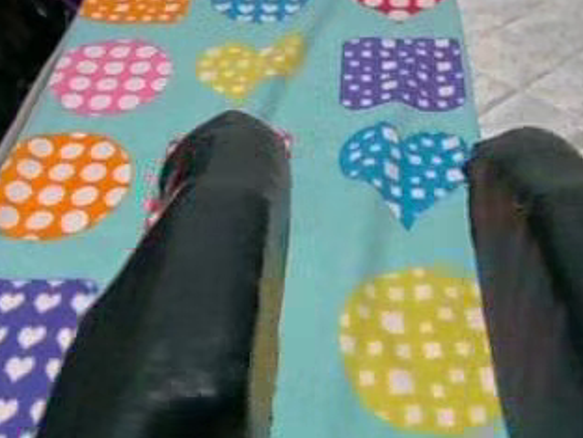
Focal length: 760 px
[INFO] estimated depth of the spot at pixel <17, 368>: 55.3 cm
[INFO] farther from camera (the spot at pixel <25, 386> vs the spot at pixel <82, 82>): the spot at pixel <82, 82>
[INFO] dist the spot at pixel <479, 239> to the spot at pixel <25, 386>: 50.0 cm
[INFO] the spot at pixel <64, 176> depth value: 69.4 cm
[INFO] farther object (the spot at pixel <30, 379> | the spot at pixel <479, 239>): the spot at pixel <30, 379>
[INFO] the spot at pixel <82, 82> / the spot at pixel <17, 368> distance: 34.7 cm
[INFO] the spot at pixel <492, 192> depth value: 9.1 cm
